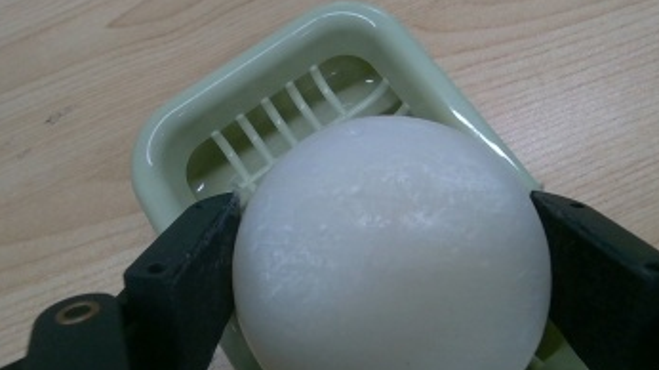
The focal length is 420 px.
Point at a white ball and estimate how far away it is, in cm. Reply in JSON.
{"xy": [393, 277], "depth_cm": 6.8}
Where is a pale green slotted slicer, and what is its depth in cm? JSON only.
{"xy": [341, 67], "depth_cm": 12.5}
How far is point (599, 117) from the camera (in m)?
0.138
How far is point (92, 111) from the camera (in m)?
0.147
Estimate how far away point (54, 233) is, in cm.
13.8
